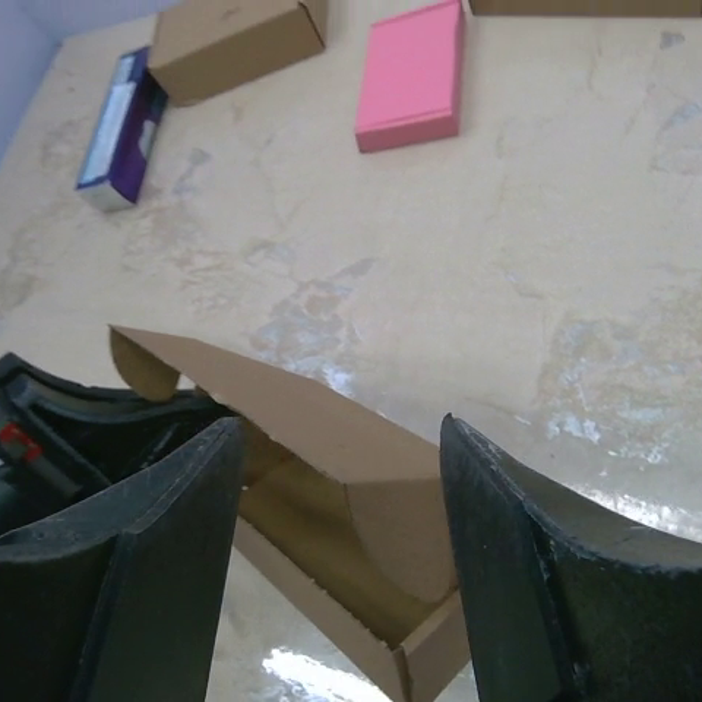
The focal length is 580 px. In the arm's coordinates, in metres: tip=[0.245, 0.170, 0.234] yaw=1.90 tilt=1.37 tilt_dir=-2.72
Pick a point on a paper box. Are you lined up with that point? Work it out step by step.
Paper box: at (411, 87)
Where the gripper would land if lowered vertically: (502, 552)
Offset right in the picture ≈ -0.020 m
Offset up in the picture ≈ 0.351 m
Picture right, in the arm's axes = (cos(yaw), sin(yaw)) = (cos(1.90), sin(1.90)) = (-0.323, 0.946)
Picture up, in the arm's axes = (-sin(yaw), cos(yaw)) = (-0.946, -0.323)
Move = offset right · picture right + offset up · picture up = -0.020 · (-0.323, 0.946) + 0.351 · (-0.946, -0.323) = (-0.326, -0.132) m
Goal = tip + move = (0.245, 0.170) + (-0.326, -0.132) = (-0.081, 0.038) m
Length of the move = √((-0.326)² + (-0.132)²) = 0.352 m
Lined up (within 0.02 m)? 0.352 ≥ 0.02, so no
